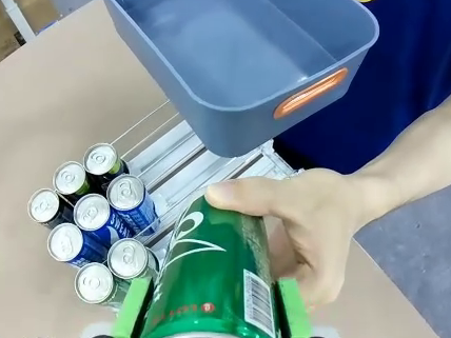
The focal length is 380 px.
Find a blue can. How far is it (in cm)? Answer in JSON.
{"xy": [96, 218], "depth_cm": 48.4}
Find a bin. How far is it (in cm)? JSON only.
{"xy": [251, 41], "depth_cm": 42.5}
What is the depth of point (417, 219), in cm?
151.0
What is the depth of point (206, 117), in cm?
30.6
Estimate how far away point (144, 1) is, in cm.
44.9
